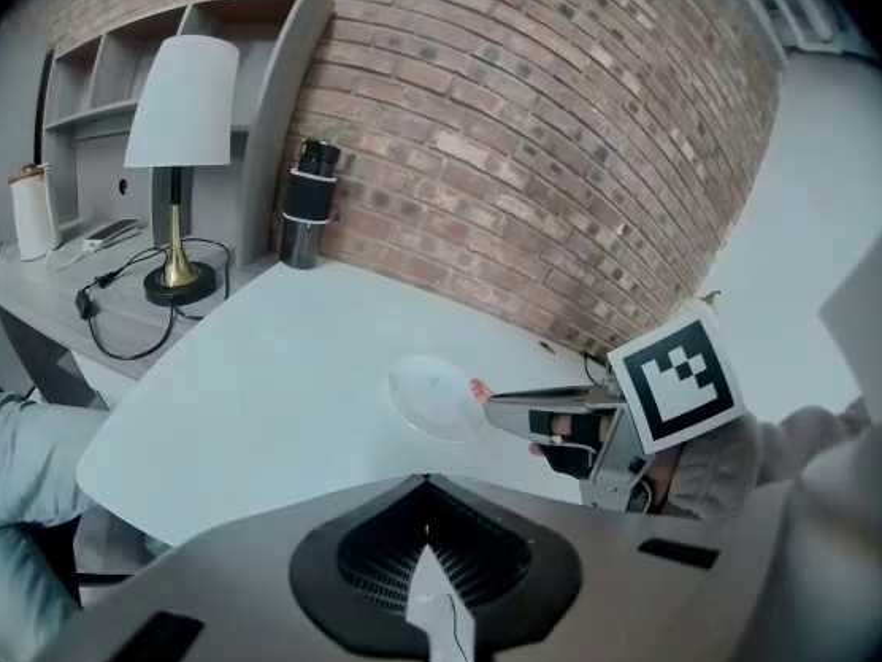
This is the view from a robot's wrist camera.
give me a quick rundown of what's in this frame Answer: A fisheye view of a white table with a white plate on it, a gripper with a square black-and-white marker at the right, a brick wall behind, and a lamp and dark bottle at the left.
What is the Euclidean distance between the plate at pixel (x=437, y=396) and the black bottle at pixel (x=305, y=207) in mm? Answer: 405 mm.
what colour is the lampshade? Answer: The lampshade is white.
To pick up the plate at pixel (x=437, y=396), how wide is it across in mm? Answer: 147 mm.
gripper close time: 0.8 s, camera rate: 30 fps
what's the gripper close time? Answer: 0.8 s
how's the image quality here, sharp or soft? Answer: A bit soft, with fisheye distortion
